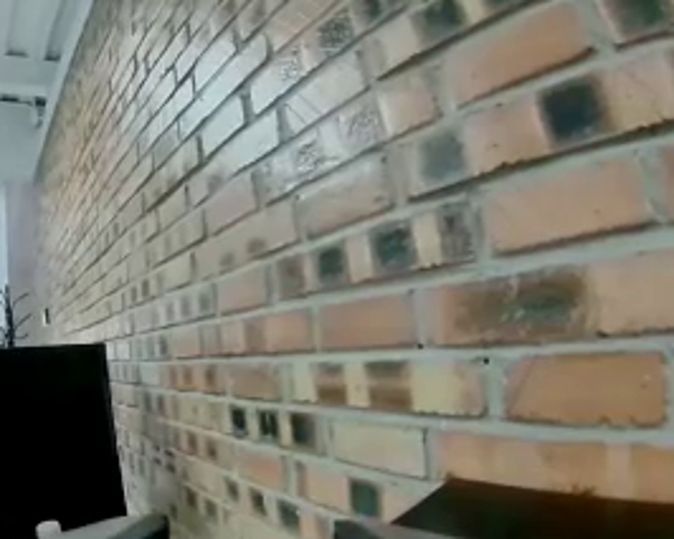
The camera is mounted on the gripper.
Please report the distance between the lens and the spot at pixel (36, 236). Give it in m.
Approximately 2.048 meters.
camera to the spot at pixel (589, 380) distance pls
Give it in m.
Looks like 0.243 meters.
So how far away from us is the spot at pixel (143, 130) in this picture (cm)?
Looks like 74.2 centimeters.
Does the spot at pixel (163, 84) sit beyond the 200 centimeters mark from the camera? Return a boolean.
False
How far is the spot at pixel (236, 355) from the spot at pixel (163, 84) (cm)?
Around 55.8 centimeters.
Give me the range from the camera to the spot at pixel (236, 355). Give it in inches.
Depth: 19.9 inches.
